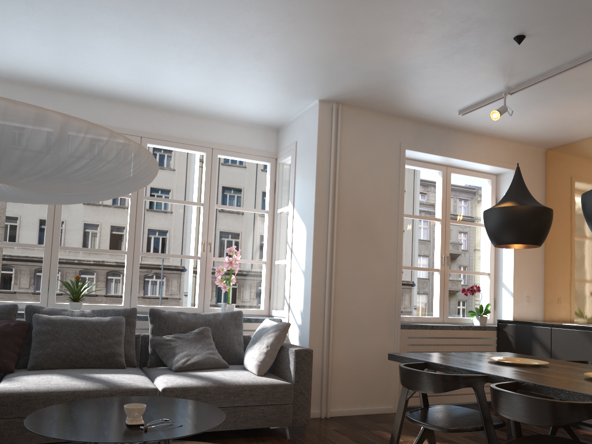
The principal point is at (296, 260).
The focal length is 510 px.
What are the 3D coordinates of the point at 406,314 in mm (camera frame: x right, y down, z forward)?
(11083, 5410, 51448)

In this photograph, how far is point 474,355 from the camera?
353 centimetres

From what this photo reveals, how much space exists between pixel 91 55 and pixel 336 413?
3.52 meters

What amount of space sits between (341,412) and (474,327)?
169 cm

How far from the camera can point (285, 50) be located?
3.67m

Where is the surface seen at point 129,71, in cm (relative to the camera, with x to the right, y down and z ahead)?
(-135, -153, 414)

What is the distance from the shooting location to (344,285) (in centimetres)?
458

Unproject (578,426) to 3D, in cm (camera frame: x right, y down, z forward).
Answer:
(245, 144, 442)

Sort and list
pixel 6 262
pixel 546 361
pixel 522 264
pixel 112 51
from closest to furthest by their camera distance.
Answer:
pixel 546 361, pixel 112 51, pixel 522 264, pixel 6 262

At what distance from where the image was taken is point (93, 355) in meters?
3.75

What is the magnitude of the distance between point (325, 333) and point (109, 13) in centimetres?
290

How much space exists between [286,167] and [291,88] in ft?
86.4

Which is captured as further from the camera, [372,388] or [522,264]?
[522,264]

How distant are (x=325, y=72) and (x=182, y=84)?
1245 millimetres

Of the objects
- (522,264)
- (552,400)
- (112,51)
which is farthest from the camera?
(522,264)

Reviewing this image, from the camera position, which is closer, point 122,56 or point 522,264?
point 122,56

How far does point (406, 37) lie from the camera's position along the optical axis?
135 inches

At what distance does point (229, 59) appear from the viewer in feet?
12.6

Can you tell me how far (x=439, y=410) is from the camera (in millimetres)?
3002

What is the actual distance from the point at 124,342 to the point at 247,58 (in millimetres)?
2379

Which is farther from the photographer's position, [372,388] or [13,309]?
[372,388]

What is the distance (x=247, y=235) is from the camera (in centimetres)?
5516

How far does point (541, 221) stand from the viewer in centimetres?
308
